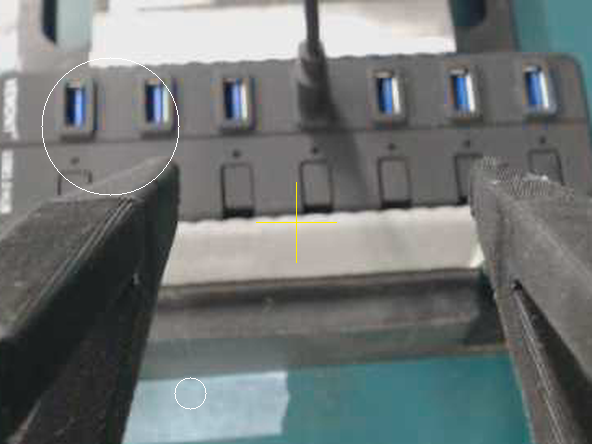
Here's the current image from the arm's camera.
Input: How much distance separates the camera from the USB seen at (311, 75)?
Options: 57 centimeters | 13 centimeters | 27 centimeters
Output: 27 centimeters
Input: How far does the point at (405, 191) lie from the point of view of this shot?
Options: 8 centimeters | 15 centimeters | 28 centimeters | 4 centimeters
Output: 28 centimeters
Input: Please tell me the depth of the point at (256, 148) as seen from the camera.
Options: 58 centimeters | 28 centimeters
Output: 28 centimeters
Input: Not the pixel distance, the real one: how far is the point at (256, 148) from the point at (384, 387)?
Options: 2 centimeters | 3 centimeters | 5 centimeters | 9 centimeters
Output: 9 centimeters
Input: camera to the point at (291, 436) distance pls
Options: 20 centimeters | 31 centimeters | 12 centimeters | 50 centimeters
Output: 31 centimeters
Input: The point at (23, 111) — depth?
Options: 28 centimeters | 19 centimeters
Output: 28 centimeters
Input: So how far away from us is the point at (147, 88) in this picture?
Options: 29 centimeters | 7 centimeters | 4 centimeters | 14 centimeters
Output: 29 centimeters
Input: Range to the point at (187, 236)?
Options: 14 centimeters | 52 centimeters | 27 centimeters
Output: 27 centimeters
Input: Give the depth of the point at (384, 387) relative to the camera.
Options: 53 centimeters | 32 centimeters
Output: 32 centimeters
